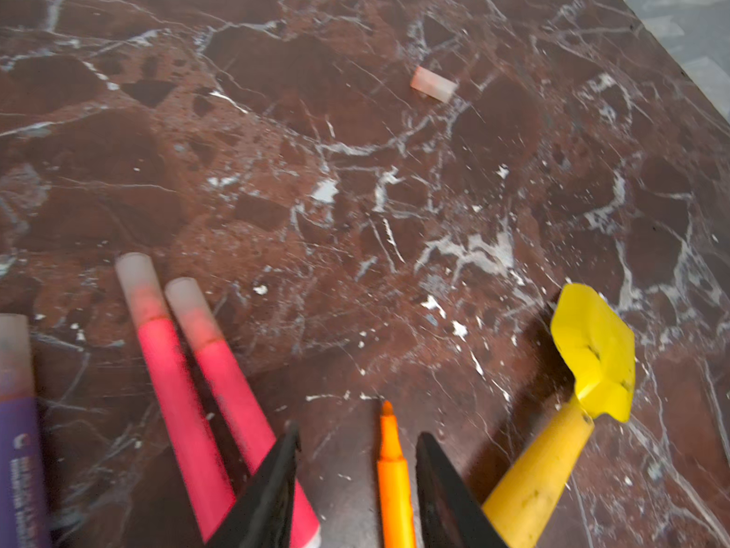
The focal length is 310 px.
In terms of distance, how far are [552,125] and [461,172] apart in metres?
0.134

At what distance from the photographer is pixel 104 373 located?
145 mm

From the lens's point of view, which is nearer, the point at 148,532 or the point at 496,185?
the point at 148,532

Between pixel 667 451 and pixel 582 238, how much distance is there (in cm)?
15.1

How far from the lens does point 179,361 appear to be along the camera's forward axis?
14.7 cm

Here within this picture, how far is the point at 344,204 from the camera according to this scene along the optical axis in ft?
0.705

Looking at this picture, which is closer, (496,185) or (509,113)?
(496,185)

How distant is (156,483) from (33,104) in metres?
0.211

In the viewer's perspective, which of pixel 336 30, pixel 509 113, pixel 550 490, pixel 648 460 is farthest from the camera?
pixel 509 113

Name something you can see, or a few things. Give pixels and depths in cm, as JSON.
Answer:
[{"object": "uncapped orange pen", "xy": [394, 477], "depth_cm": 15.4}]

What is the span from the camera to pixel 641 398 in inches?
8.99

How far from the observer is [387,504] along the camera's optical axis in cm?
15.1

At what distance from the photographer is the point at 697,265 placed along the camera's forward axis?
299 mm

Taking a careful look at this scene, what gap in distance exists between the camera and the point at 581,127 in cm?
32.5

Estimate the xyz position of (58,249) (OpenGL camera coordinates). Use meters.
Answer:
(-0.159, 0.012, -0.157)

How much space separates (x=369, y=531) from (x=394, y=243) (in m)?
0.152

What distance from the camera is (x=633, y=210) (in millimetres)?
302

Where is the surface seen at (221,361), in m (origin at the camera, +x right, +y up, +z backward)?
(-0.070, -0.039, -0.150)
